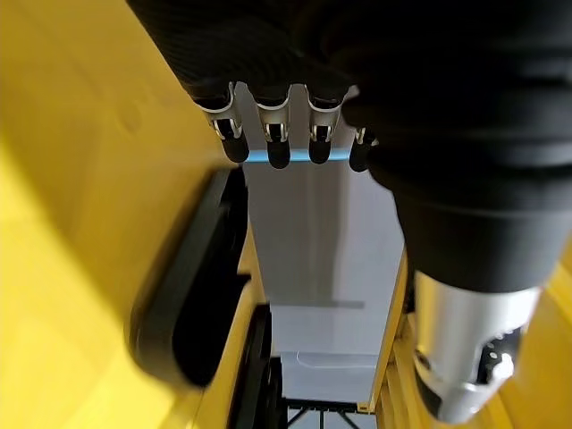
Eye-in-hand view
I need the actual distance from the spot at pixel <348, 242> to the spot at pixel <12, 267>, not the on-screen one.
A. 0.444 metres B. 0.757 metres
B. 0.757 metres
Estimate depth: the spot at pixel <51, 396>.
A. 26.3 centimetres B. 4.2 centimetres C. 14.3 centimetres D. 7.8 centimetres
C. 14.3 centimetres
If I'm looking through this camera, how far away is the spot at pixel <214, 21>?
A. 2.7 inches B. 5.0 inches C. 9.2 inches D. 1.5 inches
A. 2.7 inches
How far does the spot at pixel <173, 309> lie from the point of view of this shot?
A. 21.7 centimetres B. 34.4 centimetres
A. 21.7 centimetres
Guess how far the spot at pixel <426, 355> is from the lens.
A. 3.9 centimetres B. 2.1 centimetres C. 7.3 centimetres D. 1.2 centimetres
C. 7.3 centimetres
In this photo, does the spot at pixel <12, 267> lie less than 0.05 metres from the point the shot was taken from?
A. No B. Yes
A. No
